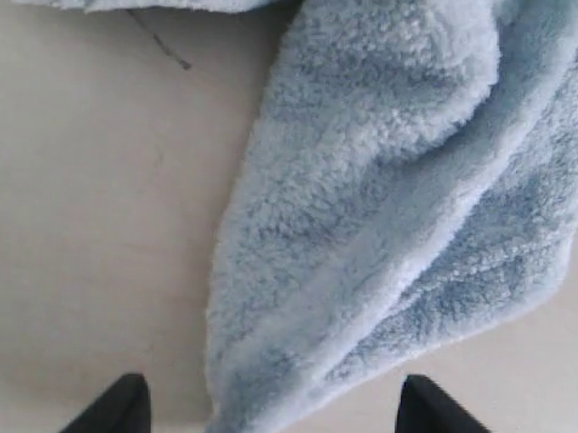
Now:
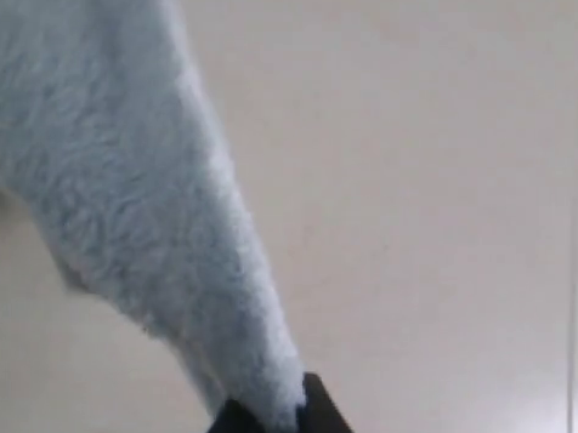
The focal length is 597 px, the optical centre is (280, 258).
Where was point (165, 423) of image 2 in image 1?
out of view
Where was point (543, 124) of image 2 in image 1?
out of view
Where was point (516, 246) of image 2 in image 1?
out of view
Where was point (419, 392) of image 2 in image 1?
out of view
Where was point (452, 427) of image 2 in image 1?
out of view
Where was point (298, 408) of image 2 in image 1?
on the gripper
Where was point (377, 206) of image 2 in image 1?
out of view
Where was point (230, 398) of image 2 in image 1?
on the gripper
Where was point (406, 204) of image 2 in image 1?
out of view
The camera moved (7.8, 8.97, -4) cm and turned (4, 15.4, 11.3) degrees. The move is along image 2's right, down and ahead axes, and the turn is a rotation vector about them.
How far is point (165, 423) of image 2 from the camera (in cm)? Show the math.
Same point in image 1: out of view, so can't triangulate
Depth by eye: about 23.5 cm
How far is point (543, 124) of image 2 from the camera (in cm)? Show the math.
Same point in image 1: out of view, so can't triangulate
Depth by eye: about 41.1 cm
